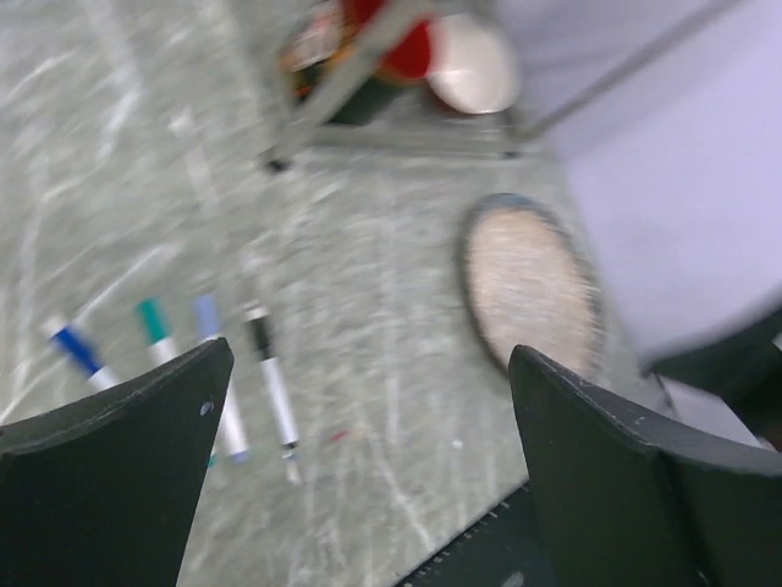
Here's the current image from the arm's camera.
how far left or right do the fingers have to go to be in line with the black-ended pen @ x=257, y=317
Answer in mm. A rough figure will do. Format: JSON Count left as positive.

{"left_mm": 99}

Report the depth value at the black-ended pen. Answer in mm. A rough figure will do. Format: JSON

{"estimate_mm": 373}

